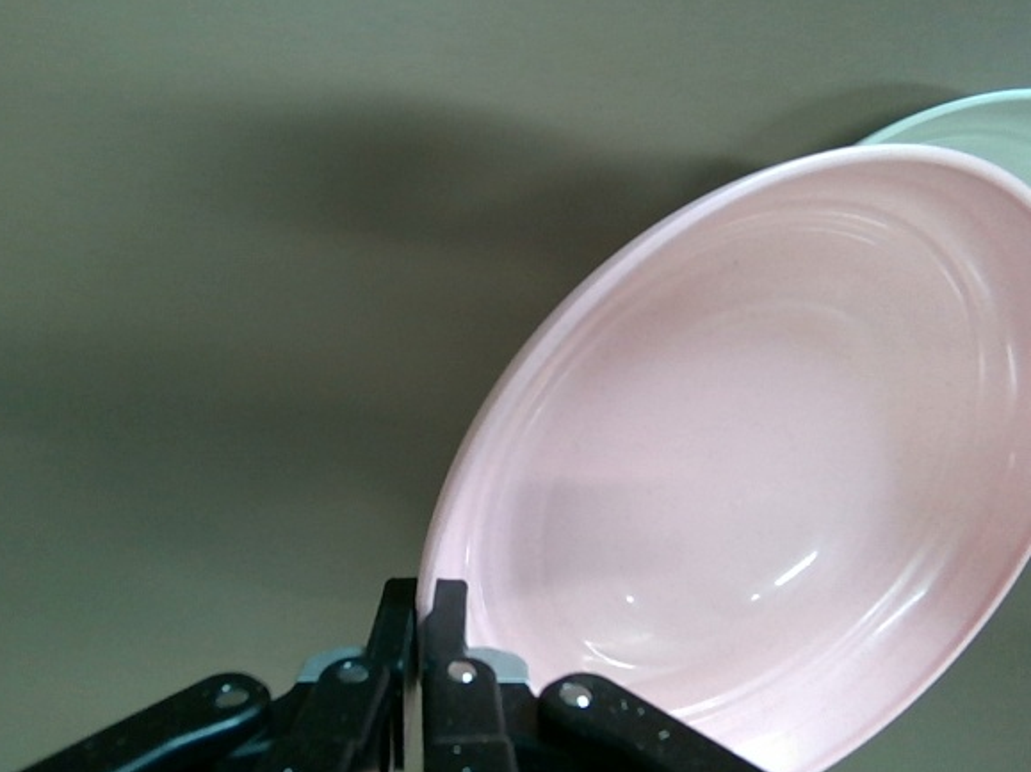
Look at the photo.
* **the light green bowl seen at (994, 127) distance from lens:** 239mm
